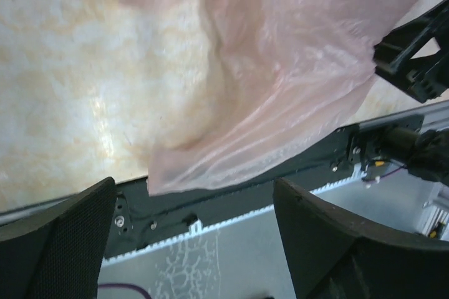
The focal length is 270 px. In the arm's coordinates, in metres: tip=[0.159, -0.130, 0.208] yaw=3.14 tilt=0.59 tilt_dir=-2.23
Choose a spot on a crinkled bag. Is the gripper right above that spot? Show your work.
Crinkled bag: pixel (294, 53)
Going straight down, the gripper lands at: (129, 103)
Offset right in the image ≈ 0.183 m
Offset up in the image ≈ 0.056 m
Image right, in the arm's axes = (cos(yaw), sin(yaw)) = (cos(3.14), sin(3.14)) = (-1.000, 0.002)
Image up, in the arm's axes = (-sin(yaw), cos(yaw)) = (-0.002, -1.000)
Move = offset right × image right + offset up × image up = 0.183 × (-1.000, 0.002) + 0.056 × (-0.002, -1.000) = (-0.183, -0.056) m
New position = tip + move = (0.159, -0.130) + (-0.183, -0.056) = (-0.024, -0.186) m
Length of the move = √((-0.183)² + (-0.056)²) = 0.191 m
Lined up (within 0.02 m)? 0.191 ≥ 0.02, so no
